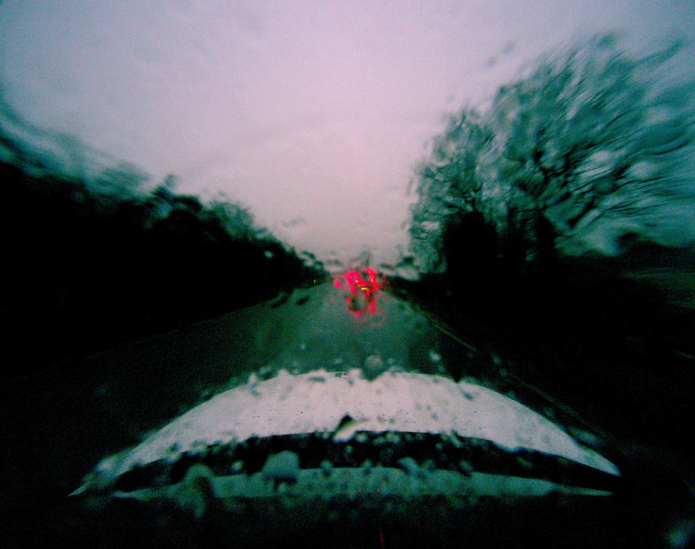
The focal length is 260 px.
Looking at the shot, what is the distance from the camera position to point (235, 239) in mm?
24159

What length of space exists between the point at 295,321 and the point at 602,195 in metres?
20.6

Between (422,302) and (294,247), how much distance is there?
41409 millimetres

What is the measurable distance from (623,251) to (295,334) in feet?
42.8

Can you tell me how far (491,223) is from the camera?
19.8 m

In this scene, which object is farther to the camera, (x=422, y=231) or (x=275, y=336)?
(x=422, y=231)

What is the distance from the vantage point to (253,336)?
6.64 meters

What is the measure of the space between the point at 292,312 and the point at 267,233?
25851mm

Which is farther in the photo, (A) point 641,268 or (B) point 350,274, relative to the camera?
(B) point 350,274

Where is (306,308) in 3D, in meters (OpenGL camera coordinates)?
(-2.08, -1.60, -11.87)

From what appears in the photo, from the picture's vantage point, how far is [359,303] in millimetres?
18753

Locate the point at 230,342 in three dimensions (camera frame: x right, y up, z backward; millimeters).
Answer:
(-2876, -1618, -6128)

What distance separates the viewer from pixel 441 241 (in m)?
25.2

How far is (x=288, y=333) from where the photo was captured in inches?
274

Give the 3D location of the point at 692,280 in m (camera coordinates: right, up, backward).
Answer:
(12.59, -0.26, -9.62)

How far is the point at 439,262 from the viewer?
2666 cm

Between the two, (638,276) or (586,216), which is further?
(586,216)

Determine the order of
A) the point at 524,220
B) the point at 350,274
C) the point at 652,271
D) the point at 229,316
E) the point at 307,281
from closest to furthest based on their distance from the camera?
1. the point at 229,316
2. the point at 652,271
3. the point at 524,220
4. the point at 307,281
5. the point at 350,274

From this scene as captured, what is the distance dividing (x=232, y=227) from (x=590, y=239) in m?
23.8

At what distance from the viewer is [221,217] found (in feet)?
61.1

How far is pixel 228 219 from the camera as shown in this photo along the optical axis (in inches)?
863

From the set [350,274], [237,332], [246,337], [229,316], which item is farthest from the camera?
[350,274]

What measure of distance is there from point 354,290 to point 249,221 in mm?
13604
